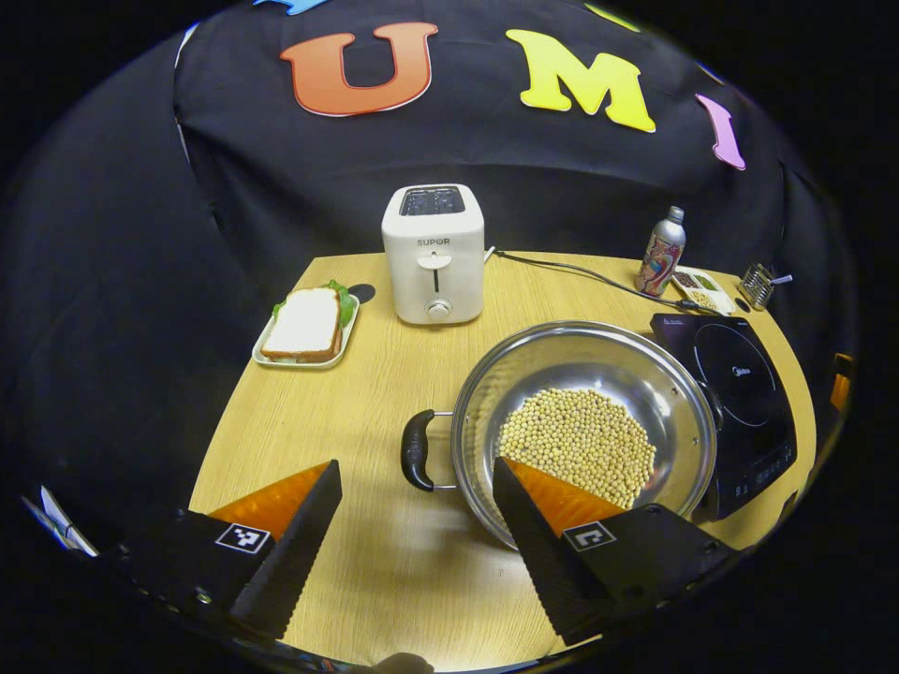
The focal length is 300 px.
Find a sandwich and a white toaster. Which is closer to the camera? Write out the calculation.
Sandwich: pixel (314, 315), depth ≈ 38.1 cm
White toaster: pixel (434, 216), depth ≈ 31.4 cm
Compare the depths: 31.4 < 38.1
Closer: white toaster
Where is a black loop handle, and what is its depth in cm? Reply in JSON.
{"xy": [413, 447], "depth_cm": 21.2}
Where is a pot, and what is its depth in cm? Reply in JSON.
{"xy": [567, 354], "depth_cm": 28.9}
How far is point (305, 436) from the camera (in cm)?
28.5
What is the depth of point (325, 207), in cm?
55.2
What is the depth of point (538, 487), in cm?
10.9
